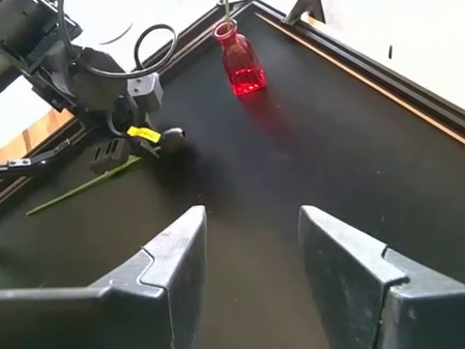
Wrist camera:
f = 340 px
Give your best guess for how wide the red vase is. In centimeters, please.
About 4.8 cm, judging by the image.

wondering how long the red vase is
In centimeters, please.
It's 11.4 cm long.

